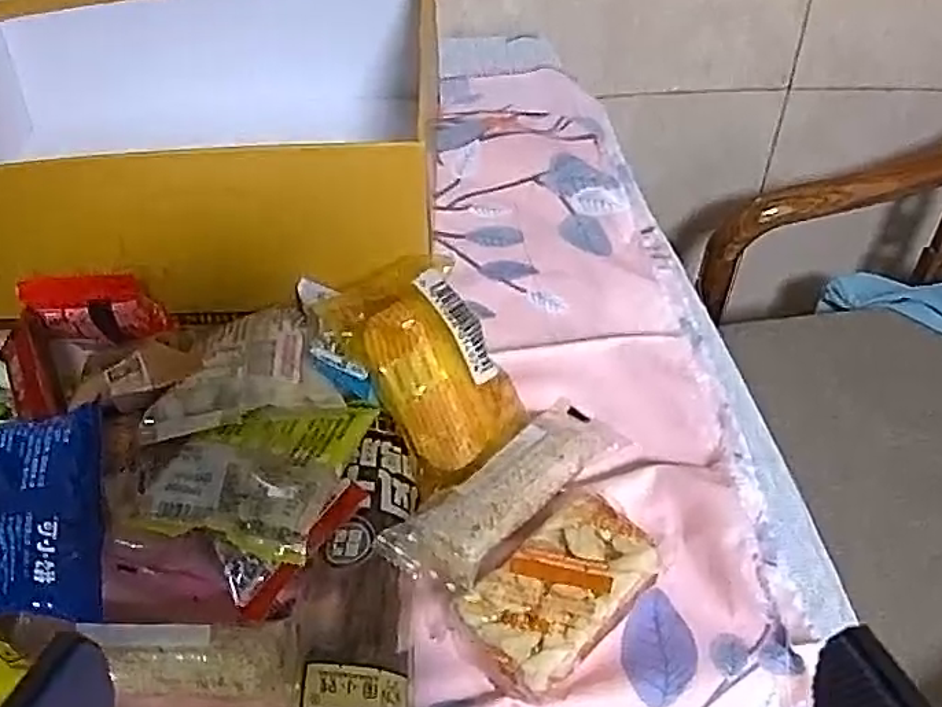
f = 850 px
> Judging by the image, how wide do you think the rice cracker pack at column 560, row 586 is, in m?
It measures about 0.052 metres.
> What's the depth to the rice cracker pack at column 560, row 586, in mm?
I'd estimate 317 millimetres.
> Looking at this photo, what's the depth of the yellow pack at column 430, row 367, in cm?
34.7 centimetres or so.
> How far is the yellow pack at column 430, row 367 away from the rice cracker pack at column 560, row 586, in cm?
I'd say 10.3 centimetres.
